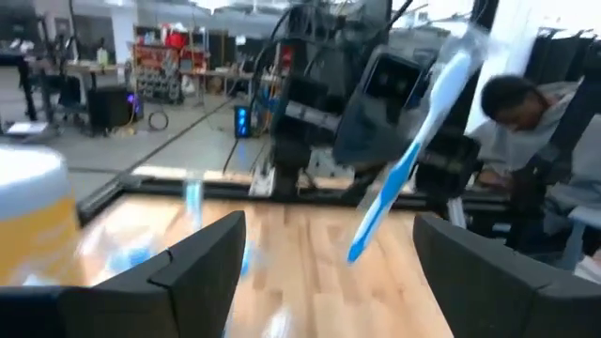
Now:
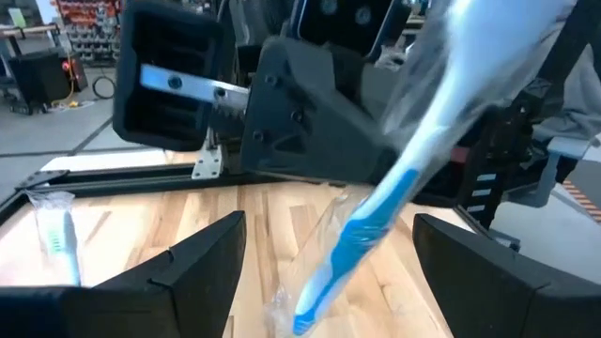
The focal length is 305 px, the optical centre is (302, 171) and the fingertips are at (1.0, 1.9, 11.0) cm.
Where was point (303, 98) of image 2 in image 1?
[369, 124]
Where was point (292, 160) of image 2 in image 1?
[362, 153]
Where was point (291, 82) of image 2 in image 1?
[363, 116]
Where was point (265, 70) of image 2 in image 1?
[350, 109]
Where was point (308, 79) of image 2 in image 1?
[372, 115]
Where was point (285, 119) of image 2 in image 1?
[359, 134]
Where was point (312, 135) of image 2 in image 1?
[373, 141]
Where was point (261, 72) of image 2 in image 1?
[348, 110]
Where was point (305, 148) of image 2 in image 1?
[369, 147]
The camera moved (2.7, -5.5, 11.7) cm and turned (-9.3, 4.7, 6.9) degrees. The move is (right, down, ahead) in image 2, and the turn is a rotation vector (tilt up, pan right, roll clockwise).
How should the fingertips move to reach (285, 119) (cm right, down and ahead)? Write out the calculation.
In image 1: (359, 134)
Lens distortion: small
Corrected for the turn = (359, 134) rotated by (9.3, -4.7, -6.9) degrees = (327, 78)
Disparity in x = 327 - 285 = 42 px
Pixels from centre = 327 - 302 = 25 px
Depth = (focal length * move right - pixels from centre * move ahead) / disparity = (305 * 2.7 - 25 * 11.7) / 42 = (823.5 - 292.5) / 42 = 531 / 42 = 12.6 cm
Right of the camera = (x - centre x) * depth / focal length = (285 - 302) * 12.6 / 305 = -0.7 cm
Down from the camera = (y - centre y) * depth / focal length = (119 - 171) * 12.6 / 305 = -2.1 cm
From the fingertips = (right, down, depth) - fingertips = (-0.7, -2.1, 12.6) - (1.0, 1.9, 11.0) = (-1.7, -4.0, 1.6) cm
Between the fingers? no
